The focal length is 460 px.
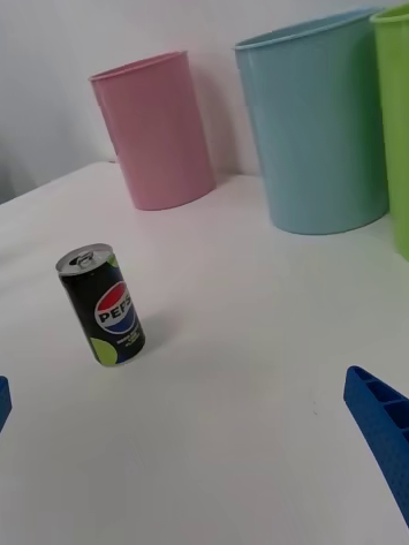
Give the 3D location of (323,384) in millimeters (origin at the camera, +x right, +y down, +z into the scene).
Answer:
(88, 83, 345)

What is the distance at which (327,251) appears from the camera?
0.506 m

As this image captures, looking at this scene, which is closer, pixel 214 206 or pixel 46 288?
pixel 46 288

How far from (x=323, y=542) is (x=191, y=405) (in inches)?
5.33

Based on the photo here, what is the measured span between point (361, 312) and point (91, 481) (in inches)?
10.18

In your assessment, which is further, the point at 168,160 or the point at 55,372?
the point at 168,160

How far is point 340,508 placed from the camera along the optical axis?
0.862 feet

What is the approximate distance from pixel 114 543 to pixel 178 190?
0.540 meters

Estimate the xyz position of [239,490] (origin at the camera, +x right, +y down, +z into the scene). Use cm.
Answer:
(2.1, 13.5, 28.6)

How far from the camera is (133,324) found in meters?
0.412

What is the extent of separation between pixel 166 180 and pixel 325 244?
0.977ft

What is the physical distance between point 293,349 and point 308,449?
0.327 ft

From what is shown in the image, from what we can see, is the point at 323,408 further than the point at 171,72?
No

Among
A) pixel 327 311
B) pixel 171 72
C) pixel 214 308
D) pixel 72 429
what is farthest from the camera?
pixel 171 72

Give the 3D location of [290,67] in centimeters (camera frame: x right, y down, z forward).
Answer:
(8.6, -20.4, 44.7)

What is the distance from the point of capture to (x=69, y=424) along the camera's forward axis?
36.5cm

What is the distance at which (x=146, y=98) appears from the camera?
0.649 m

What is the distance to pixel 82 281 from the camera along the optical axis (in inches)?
14.65

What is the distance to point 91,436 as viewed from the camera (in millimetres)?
350

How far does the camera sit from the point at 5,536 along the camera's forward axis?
0.290 m

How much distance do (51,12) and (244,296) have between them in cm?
86.2

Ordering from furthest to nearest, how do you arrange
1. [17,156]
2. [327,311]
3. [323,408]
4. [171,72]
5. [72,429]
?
[17,156] → [171,72] → [327,311] → [72,429] → [323,408]

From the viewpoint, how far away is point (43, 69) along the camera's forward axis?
1109 mm
